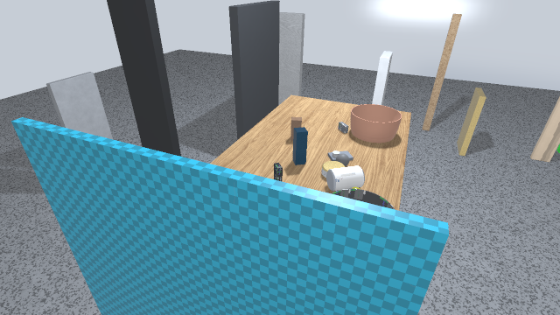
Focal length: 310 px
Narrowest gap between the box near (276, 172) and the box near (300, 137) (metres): 0.118
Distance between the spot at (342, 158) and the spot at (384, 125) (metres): 0.292
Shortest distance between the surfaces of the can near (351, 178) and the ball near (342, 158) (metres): 0.068
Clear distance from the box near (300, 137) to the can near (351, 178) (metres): 0.139
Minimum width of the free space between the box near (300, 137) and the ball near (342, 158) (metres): 0.113
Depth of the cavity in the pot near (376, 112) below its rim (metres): 0.100
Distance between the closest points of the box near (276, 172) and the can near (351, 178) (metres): 0.153
